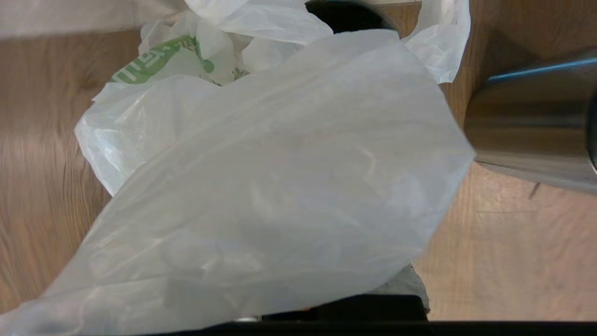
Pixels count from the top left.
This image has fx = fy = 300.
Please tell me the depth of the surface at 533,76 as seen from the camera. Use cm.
46.3 cm.
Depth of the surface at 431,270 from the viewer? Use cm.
73.6 cm.
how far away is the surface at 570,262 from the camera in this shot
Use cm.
68.8 cm.
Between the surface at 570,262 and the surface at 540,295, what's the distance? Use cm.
10.3 cm.
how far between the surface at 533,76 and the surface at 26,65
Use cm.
106.7 cm.
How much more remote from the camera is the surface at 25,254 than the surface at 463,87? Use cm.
17.7 cm.
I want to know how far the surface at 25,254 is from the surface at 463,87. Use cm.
113.7 cm.
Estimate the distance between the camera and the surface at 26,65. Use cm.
73.1 cm.
